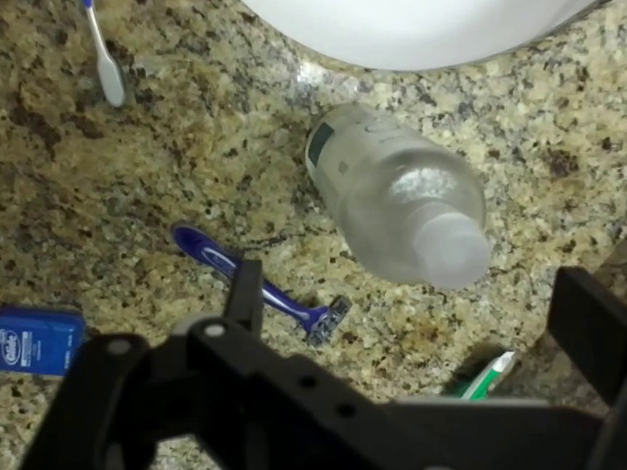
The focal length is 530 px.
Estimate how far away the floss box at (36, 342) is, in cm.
34.0
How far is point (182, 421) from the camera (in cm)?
11.3
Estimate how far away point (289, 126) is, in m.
0.31
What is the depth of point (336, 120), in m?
0.29
